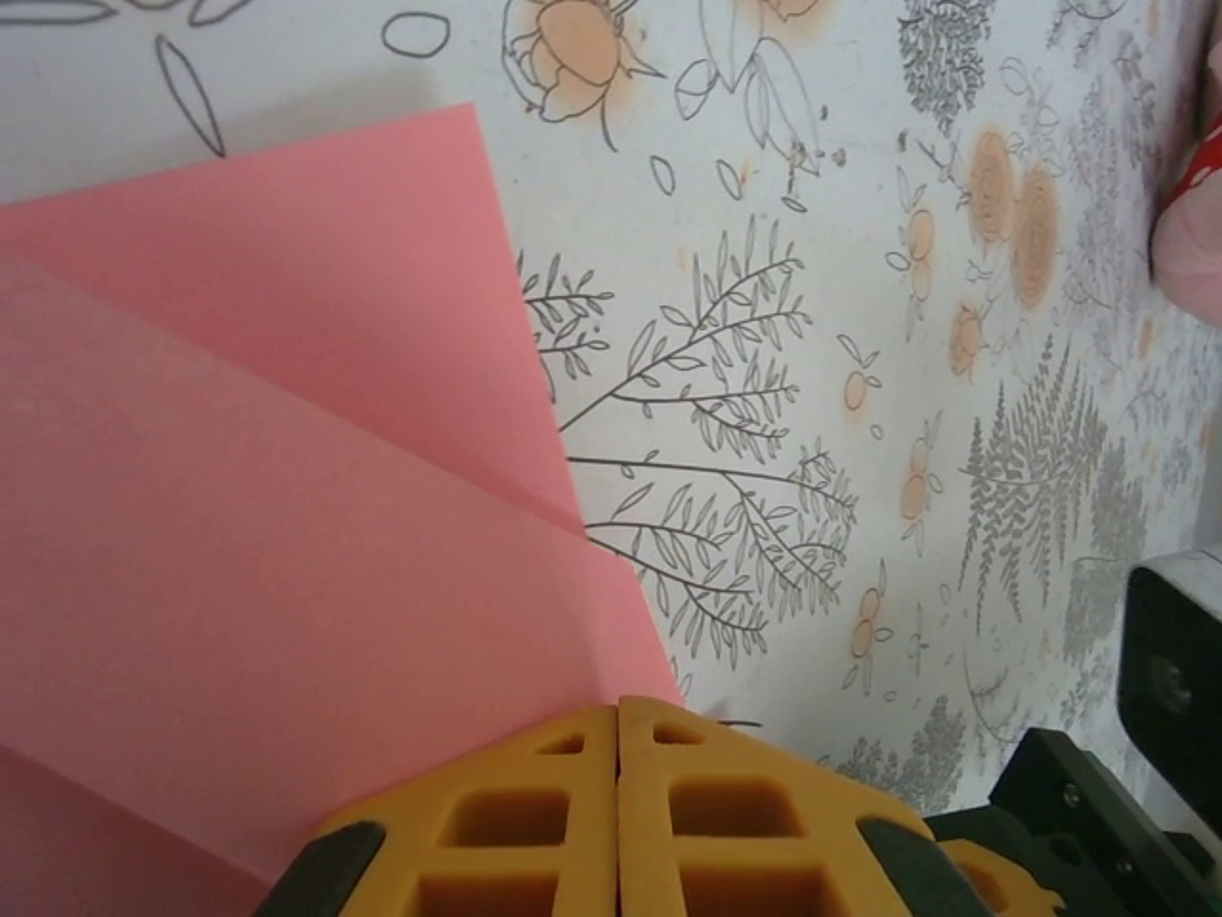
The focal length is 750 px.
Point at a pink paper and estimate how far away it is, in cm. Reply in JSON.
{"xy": [340, 266], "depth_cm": 7.4}
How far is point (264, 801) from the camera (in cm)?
7.0
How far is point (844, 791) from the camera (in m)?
0.068
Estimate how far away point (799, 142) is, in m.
0.129
